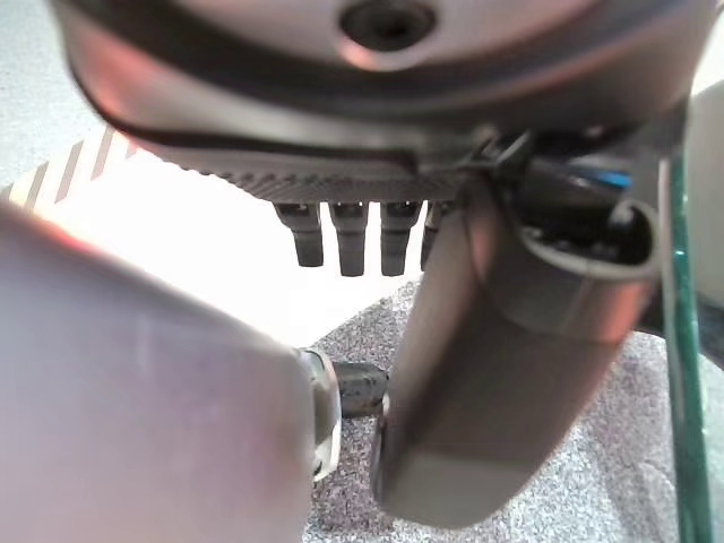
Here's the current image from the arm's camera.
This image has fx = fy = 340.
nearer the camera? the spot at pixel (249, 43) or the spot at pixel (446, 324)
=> The spot at pixel (249, 43) sits closer.
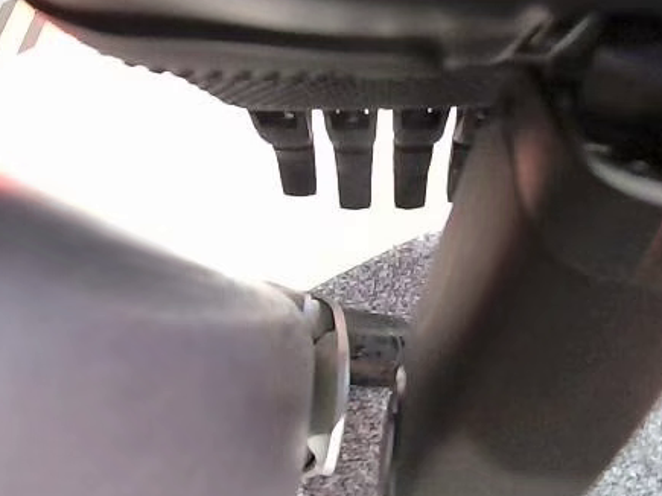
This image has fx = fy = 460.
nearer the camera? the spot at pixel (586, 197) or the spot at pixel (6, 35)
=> The spot at pixel (586, 197) sits closer.
